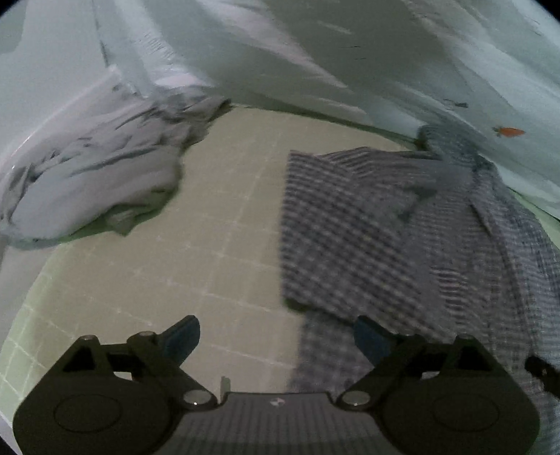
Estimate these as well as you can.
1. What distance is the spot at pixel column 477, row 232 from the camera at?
33.5 centimetres
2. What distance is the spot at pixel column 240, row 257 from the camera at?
27.5 centimetres
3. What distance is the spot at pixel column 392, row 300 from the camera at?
22.8 centimetres
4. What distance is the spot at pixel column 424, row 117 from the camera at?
44.5 centimetres
